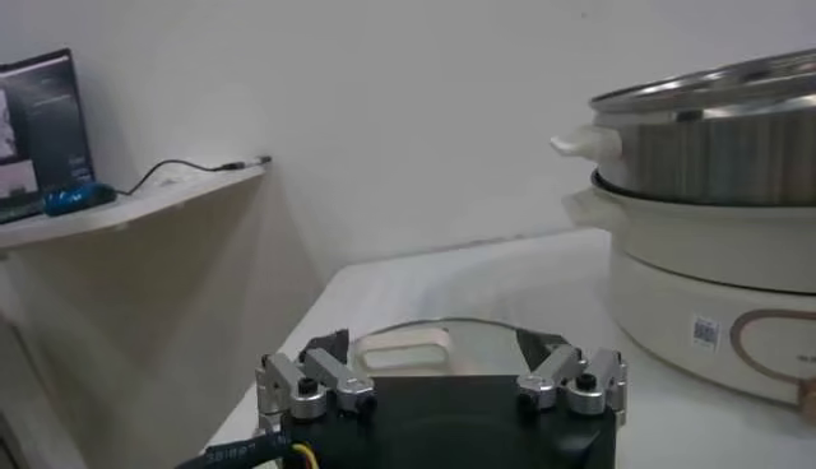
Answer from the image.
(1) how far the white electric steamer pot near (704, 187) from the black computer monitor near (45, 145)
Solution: My estimate is 97.8 centimeters.
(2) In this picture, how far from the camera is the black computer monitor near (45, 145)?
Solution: Roughly 74.2 centimeters.
